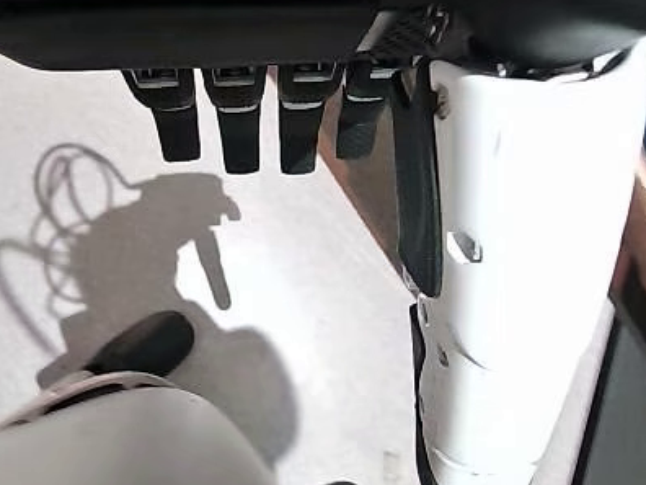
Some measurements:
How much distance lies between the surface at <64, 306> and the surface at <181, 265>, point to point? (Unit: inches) 5.2 inches.
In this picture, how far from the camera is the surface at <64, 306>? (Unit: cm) 55.8 centimeters.
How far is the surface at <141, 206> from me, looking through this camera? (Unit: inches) 23.0 inches.
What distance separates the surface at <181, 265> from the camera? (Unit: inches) 23.2 inches.
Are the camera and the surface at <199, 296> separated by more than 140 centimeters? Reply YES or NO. NO.
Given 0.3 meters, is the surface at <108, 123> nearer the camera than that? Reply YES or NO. NO.
